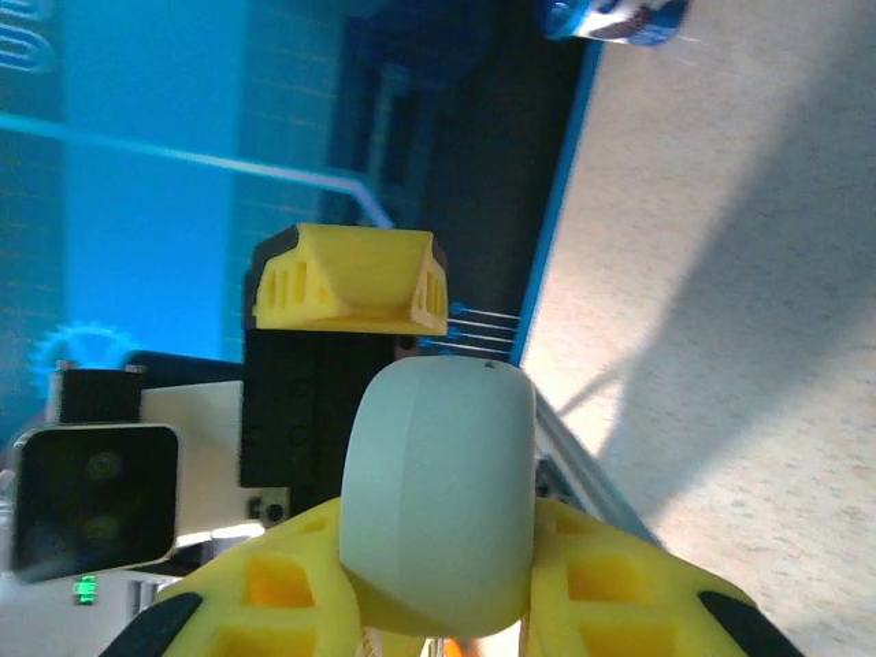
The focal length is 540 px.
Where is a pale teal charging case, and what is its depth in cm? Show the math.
Pixel: (438, 493)
Opposite edges: (341, 496), (534, 496)
Size in pixels = 534 - 341 = 193 px
True size ≈ 2.6 cm
Distance from the camera = focal length · true size / size in pixels = 540 · 2.6 / 193 = 7.3 cm
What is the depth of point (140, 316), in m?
0.70
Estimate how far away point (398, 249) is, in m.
0.12
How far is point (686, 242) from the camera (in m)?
0.41
